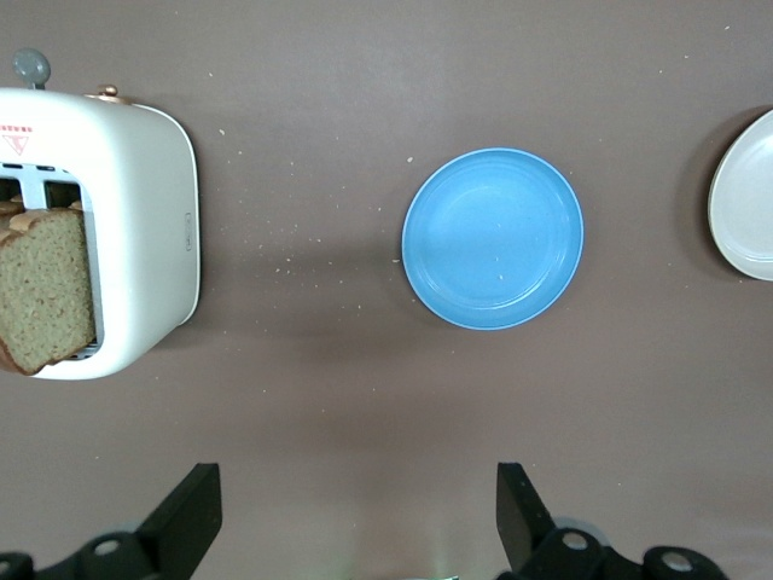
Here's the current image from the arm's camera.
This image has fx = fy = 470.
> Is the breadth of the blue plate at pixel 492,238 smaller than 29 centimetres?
Yes
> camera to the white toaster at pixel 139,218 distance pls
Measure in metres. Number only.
0.36
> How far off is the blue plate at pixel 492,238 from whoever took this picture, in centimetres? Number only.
52
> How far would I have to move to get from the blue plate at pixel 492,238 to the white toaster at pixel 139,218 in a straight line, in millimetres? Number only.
347
